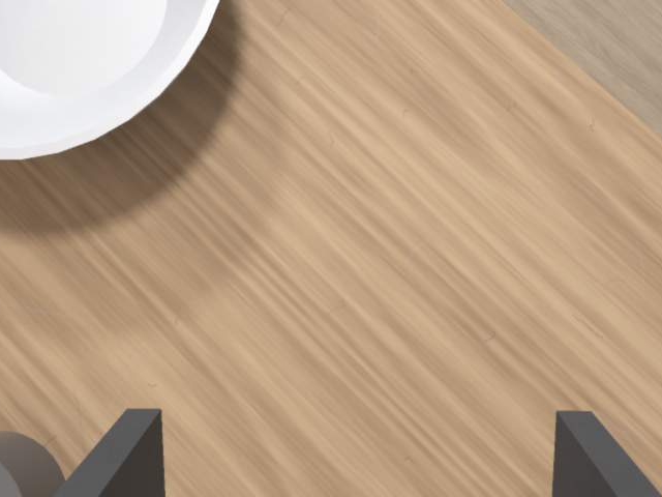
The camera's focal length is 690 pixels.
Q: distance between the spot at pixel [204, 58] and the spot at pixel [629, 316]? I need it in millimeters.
roughly 145 mm
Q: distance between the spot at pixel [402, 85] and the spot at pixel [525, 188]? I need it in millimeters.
roughly 47 mm
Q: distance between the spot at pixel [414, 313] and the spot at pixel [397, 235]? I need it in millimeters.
roughly 23 mm
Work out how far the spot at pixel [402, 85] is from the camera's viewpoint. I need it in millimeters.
roughly 203 mm
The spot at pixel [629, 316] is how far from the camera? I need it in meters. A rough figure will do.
roughly 0.19 m
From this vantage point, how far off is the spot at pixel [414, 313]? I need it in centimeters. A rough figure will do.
roughly 20 cm
